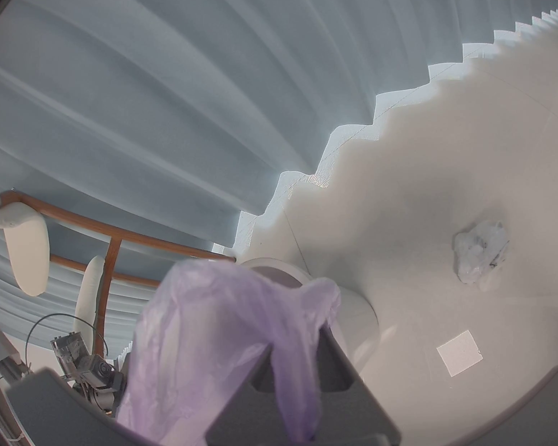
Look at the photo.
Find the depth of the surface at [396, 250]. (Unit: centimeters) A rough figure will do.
Estimated at 34 centimeters.
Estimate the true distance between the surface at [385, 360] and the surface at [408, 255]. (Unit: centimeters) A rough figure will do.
They're about 22 centimeters apart.
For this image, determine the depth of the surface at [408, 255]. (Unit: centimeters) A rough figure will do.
I'd say 32 centimeters.
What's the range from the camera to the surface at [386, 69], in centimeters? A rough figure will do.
Estimated at 36 centimeters.
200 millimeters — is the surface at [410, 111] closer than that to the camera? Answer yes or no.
No
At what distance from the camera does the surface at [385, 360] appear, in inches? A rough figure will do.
Around 11 inches.
